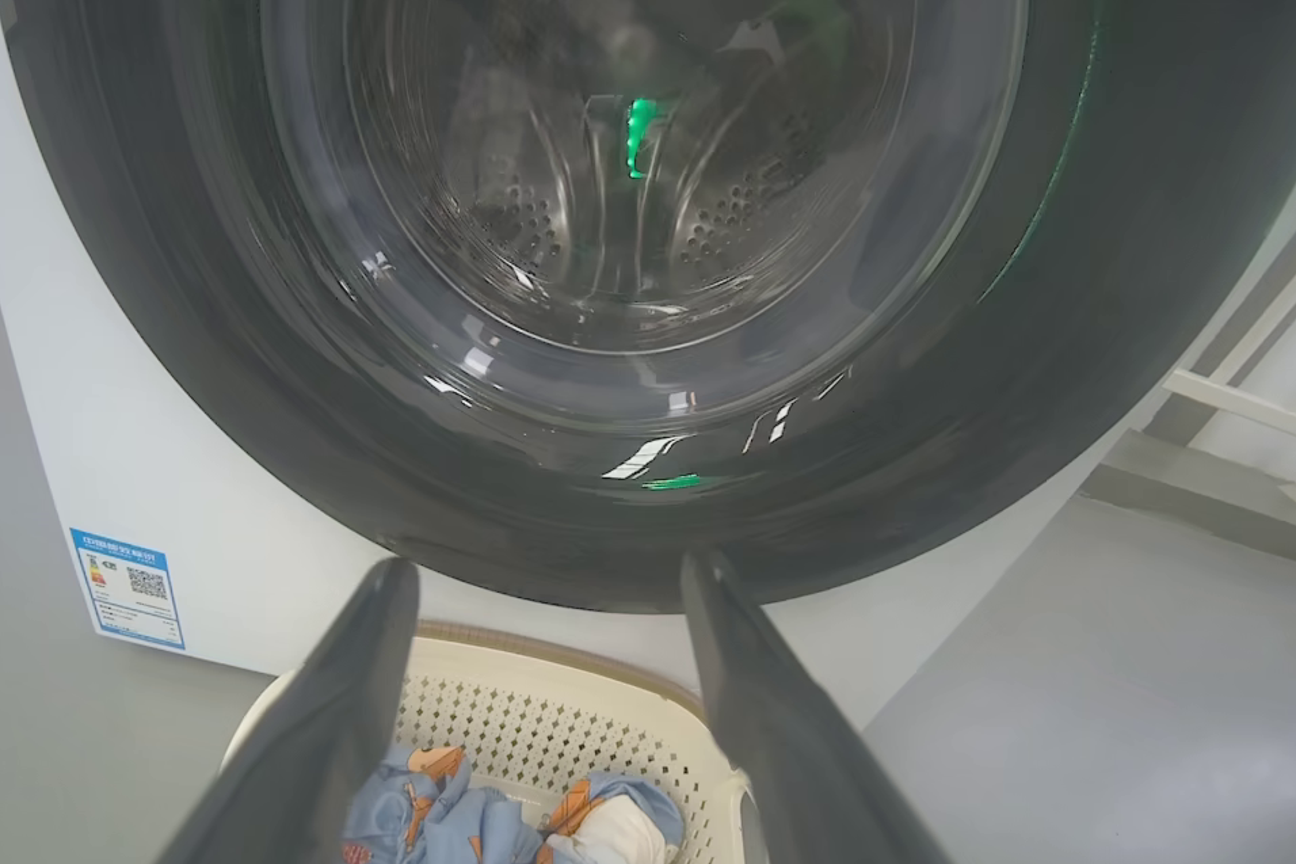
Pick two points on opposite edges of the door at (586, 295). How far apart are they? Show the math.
True size ≈ 46.1 cm
Opposite edges: (115, 295), (1223, 295)
Size in pixels = 1223 - 115 = 1108 px
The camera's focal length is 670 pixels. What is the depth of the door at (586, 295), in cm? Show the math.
Distance from the camera = focal length × true size / size in pixels = 670 × 46.1 / 1108 = 27.9 cm
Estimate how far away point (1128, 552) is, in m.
1.111
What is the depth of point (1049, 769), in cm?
68.5
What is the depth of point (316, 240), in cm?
31.8
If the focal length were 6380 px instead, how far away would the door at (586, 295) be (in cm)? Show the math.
Distance from the camera = focal length × true size / size in pixels = 6380 × 46.1 / 1108 = 265.4 cm
